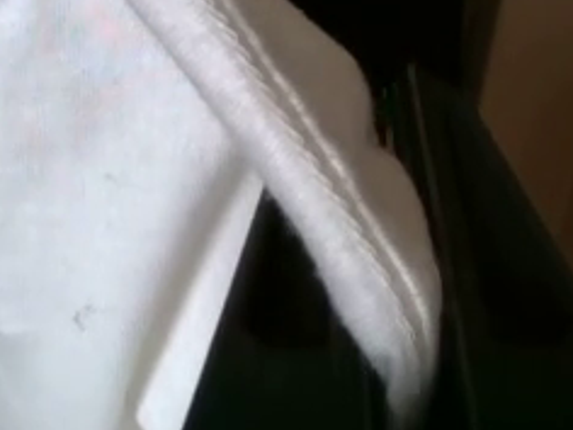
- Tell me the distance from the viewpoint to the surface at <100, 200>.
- 13.6 centimeters.
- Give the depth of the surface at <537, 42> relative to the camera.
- 71.9 centimeters.
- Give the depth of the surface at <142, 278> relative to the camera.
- 13.6 centimeters.
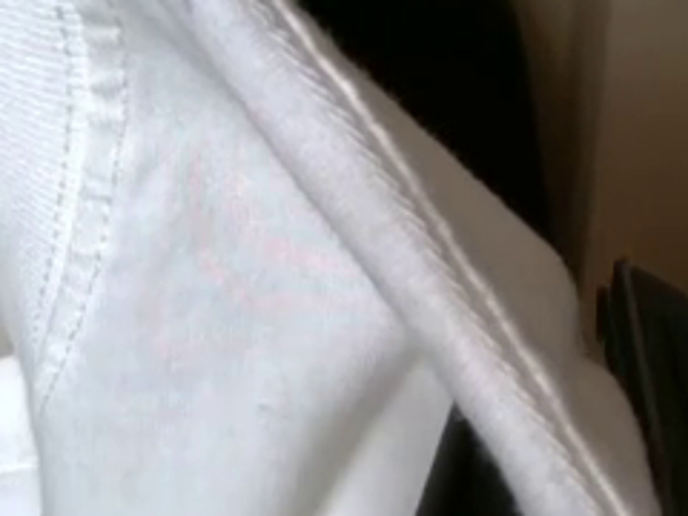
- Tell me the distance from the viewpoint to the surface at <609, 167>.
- 69.0 centimeters.
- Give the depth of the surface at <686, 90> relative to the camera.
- 61.3 centimeters.
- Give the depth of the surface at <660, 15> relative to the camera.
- 59.3 centimeters.
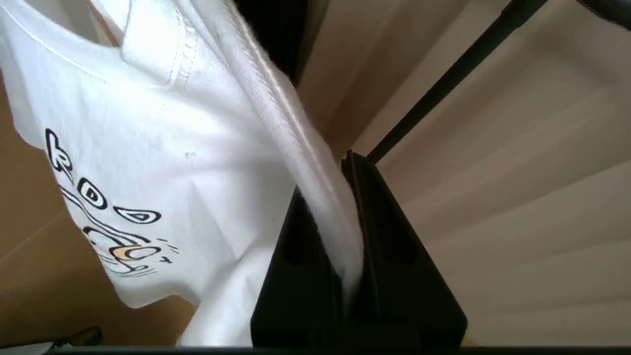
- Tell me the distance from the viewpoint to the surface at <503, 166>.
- 66.3 centimeters.
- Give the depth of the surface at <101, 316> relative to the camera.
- 100.2 centimeters.
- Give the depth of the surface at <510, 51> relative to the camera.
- 51.0 centimeters.
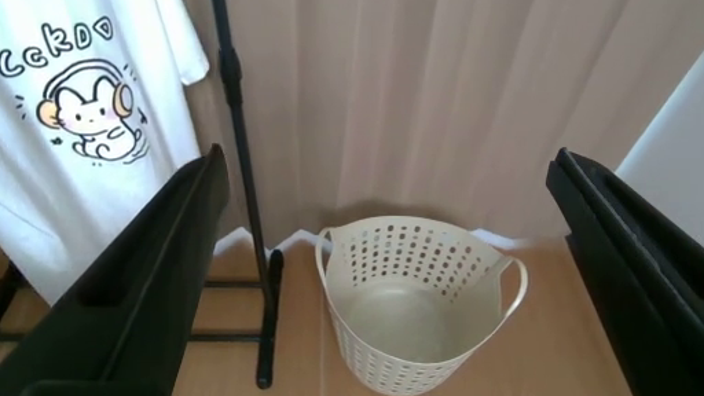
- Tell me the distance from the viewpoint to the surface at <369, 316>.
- 125.0 centimeters.
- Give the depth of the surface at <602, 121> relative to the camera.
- 107.9 centimeters.
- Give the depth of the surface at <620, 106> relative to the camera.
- 103.9 centimeters.
